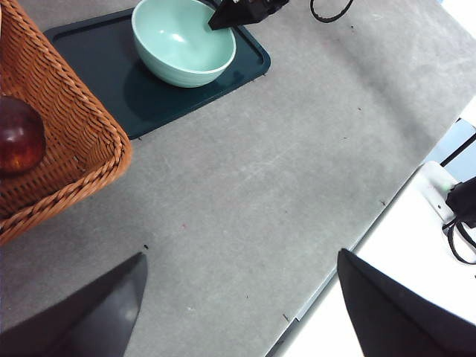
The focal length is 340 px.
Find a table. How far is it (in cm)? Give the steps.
Location: (246, 171)
Opposite edges: (180, 119), (326, 281)
Size in pixels = sqrt((326 - 180)^2 + (281 - 119)^2) = 218 px
Real size: about 25.5 cm
Distance from the camera = focal length * real size / size in pixels = 340 * 25.5 / 218 = 39.8 cm
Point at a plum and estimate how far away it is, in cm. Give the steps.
Location: (18, 135)
Opposite edges: (23, 101), (23, 172)
Size in pixels = 172 - 101 = 71 px
Real size: about 5.9 cm
Distance from the camera = focal length * real size / size in pixels = 340 * 5.9 / 71 = 28.3 cm
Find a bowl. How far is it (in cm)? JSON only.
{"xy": [182, 41], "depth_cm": 45.1}
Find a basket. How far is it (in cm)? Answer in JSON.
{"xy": [74, 142], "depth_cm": 32.8}
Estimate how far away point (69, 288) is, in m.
0.292
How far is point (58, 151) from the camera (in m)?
0.331
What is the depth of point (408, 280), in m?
0.426
